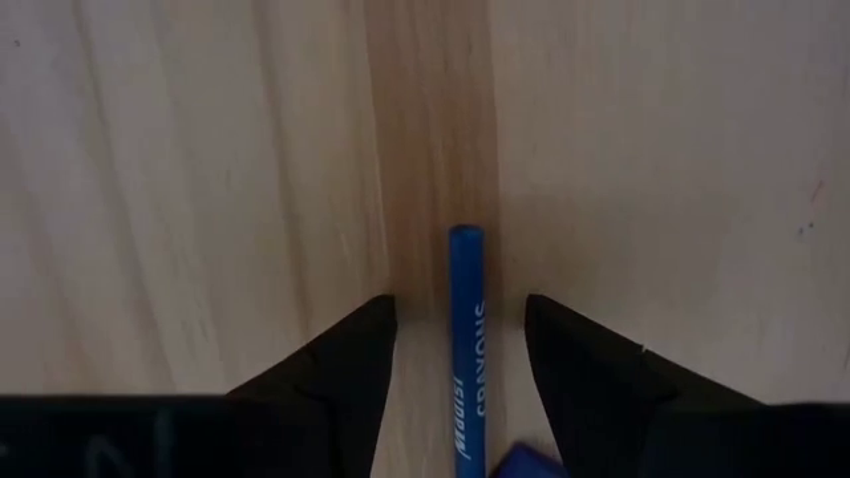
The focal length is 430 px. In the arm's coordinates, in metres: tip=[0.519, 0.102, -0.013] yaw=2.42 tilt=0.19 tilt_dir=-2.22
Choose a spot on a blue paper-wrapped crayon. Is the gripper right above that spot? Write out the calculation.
Blue paper-wrapped crayon: pixel (468, 331)
Where the gripper would land: (467, 317)
Offset right in the picture ≈ 0.000 m
Offset up in the picture ≈ 0.000 m
Picture right, in the arm's axes = (cos(yaw), sin(yaw)) = (cos(2.42), sin(2.42)) = (-0.751, 0.661)
Picture up, in the arm's axes = (-sin(yaw), cos(yaw)) = (-0.661, -0.751)
Move = offset right · picture right + offset up · picture up = 0.000 · (-0.751, 0.661) + 0.000 · (-0.661, -0.751) = (0.000, 0.000) m
New position = tip + move = (0.519, 0.102) + (0.000, 0.000) = (0.519, 0.102) m
Length of the move = √(0.000² + 0.000²) = 0.000 m
Lined up (within 0.02 m)? 0.000 < 0.02, so yes
